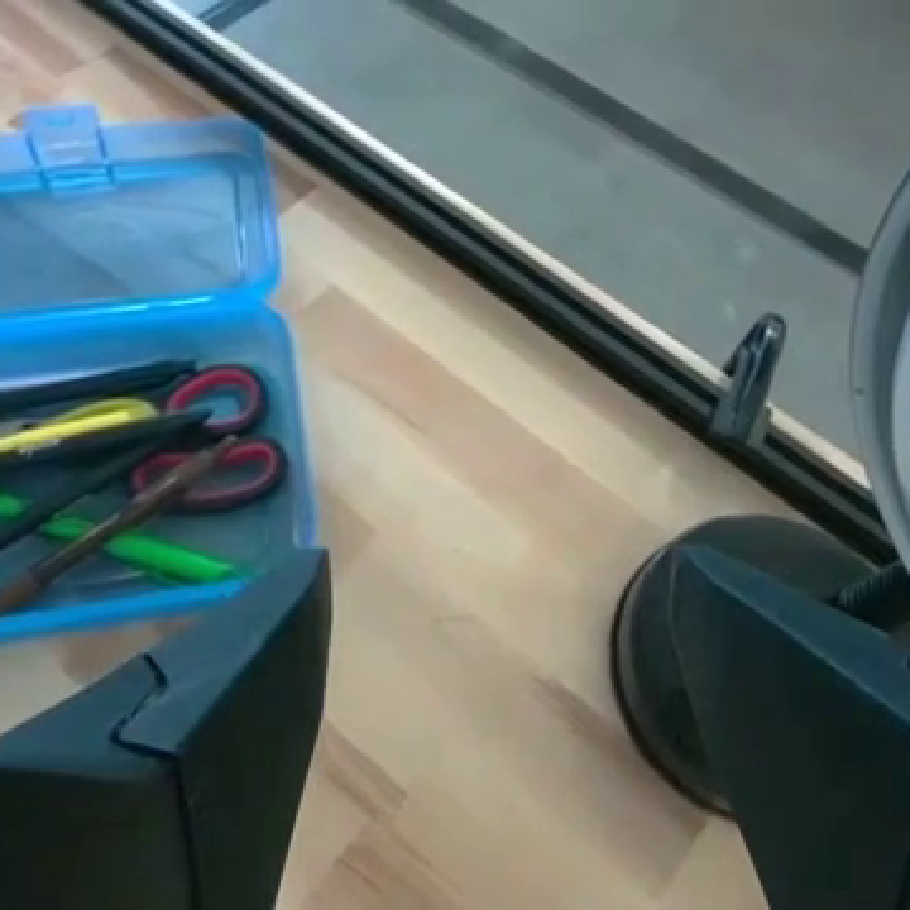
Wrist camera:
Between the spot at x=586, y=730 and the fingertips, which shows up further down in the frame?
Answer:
The spot at x=586, y=730
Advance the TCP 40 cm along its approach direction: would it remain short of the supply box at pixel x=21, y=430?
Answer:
No
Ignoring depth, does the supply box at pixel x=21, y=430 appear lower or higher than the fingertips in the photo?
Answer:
Higher
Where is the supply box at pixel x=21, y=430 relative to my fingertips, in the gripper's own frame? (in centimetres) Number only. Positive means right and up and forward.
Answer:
[-20.5, -6.7, 25.9]
